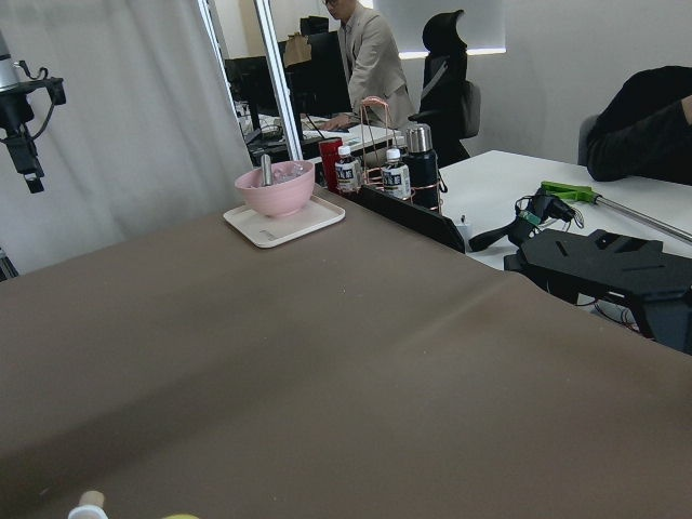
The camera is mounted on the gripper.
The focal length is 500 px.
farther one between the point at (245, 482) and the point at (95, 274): point at (95, 274)
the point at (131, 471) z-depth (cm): 51.1
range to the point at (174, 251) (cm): 85.6
